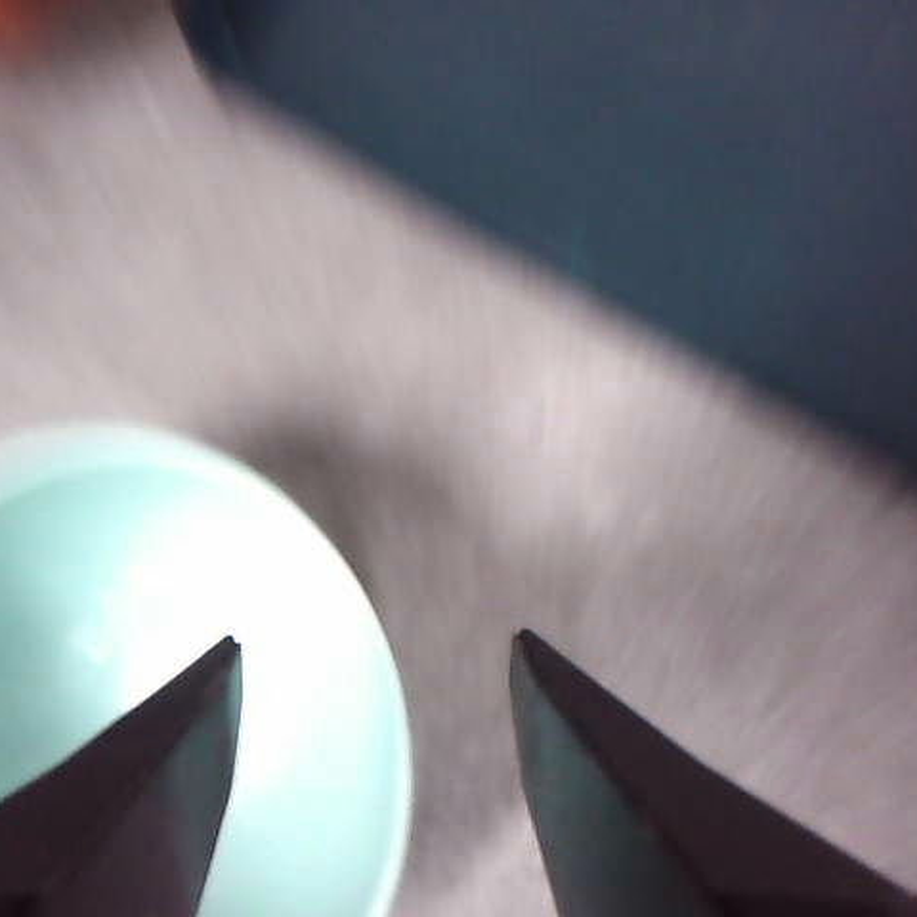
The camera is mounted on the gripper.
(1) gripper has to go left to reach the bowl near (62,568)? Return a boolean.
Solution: true
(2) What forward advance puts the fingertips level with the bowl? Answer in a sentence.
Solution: Depth-wise, along the approach, the bowl lies in front of the fingers by 78 mm.
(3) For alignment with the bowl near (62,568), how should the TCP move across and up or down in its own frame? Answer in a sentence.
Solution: To line the gripper up with the bowl near (62,568) in its own frame, it should move 75 mm to the left and 27 mm down.
